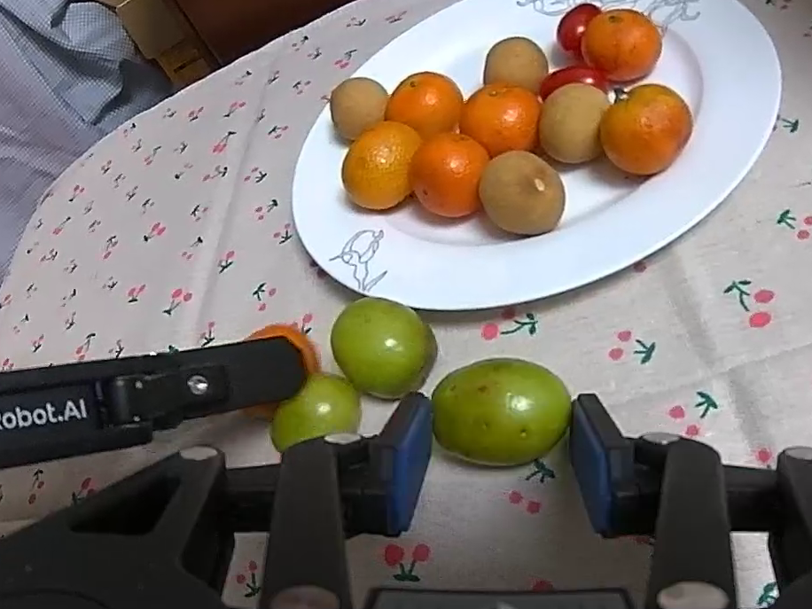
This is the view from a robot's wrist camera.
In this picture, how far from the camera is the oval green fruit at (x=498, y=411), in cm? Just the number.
14.2
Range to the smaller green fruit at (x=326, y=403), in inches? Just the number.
7.1
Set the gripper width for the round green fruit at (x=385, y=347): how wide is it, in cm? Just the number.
3.2
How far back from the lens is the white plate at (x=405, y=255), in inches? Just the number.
9.0
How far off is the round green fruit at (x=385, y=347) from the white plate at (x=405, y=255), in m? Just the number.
0.047
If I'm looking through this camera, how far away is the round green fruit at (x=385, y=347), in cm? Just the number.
18.9
